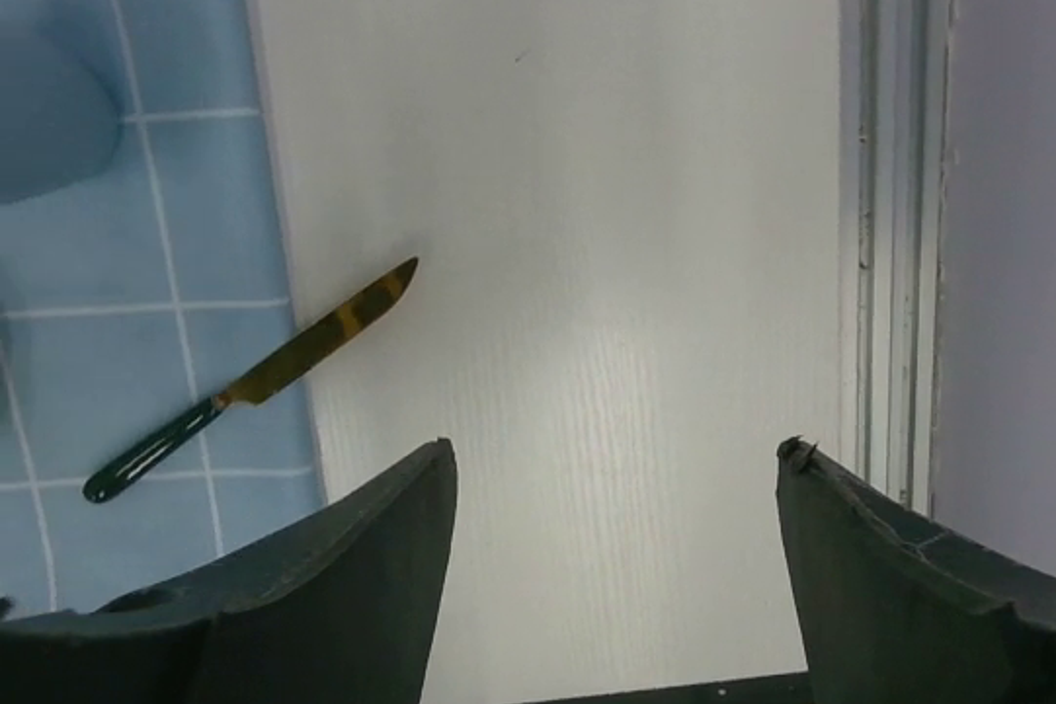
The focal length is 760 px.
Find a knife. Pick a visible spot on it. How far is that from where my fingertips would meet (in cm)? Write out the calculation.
Where the fingertips would meet: pixel (615, 451), depth ≈ 14.9 cm
Knife: pixel (375, 299), depth ≈ 35.2 cm
Forward = object depth - fingertip depth = 35.2 - 14.9 = 20.3 cm
Right of the fingertips ≈ -11.3 cm
Down from the fingertips ≈ -4.7 cm
Straight-line distance = sqrt(forward^2 + right^2 + down^2) = sqrt(20.3^2 + (-11.3)^2 + (-4.7)^2) = 23.7 cm
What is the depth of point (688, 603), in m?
0.410
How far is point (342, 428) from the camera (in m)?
0.370
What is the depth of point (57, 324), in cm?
34.4
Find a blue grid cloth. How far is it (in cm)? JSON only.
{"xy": [145, 289], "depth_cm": 34.4}
